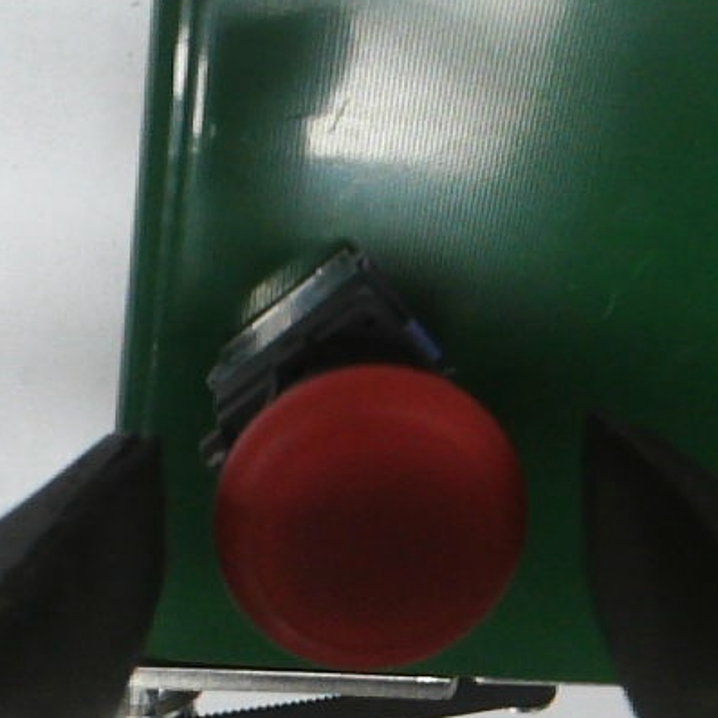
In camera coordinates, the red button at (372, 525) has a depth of 12 centimetres.
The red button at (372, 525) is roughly 4 centimetres across.
